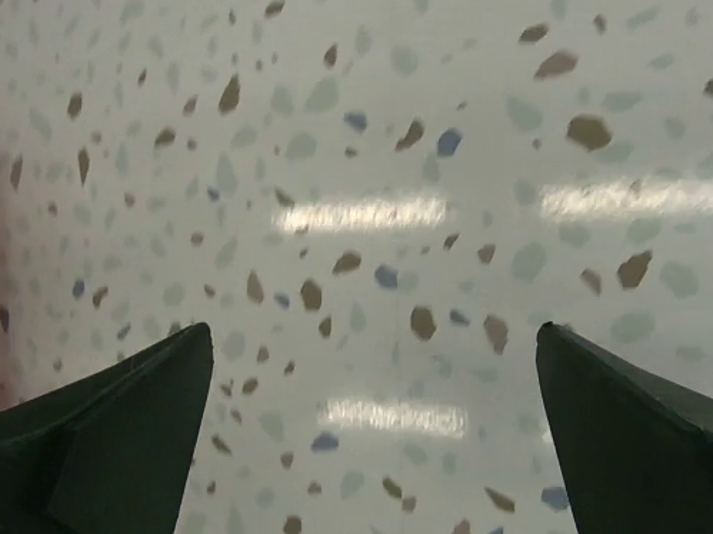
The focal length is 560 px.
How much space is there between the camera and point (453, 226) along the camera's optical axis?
301mm

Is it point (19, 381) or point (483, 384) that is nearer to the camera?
point (483, 384)

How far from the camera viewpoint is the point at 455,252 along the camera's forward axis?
301mm

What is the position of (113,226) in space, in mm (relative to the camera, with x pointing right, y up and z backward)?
(-173, 29, -406)

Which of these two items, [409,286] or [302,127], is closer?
[409,286]

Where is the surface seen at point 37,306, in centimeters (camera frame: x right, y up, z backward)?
(-24.7, -3.0, -44.1)

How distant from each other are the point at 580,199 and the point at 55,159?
0.375 meters

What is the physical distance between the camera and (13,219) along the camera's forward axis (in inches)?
17.74

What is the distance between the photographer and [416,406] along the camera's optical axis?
31.2 cm

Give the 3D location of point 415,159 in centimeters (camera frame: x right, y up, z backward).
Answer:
(3.2, 5.9, -30.9)

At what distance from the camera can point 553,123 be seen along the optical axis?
10.95 inches

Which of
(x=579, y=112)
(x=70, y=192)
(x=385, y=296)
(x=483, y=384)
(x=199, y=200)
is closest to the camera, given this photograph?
(x=579, y=112)

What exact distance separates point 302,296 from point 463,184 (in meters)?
0.117

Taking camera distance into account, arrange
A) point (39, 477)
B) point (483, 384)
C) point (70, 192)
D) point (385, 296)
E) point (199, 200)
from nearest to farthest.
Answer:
point (39, 477), point (483, 384), point (385, 296), point (199, 200), point (70, 192)

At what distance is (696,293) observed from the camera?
0.828 ft

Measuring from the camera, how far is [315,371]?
339 mm

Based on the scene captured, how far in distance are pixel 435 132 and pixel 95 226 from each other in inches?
10.24

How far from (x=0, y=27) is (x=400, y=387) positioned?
423mm

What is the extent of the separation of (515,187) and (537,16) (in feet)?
0.285

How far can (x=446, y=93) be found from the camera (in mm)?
301

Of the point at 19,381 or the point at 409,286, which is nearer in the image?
the point at 409,286

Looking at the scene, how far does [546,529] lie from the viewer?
283 millimetres

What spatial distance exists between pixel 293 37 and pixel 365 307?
0.551 feet
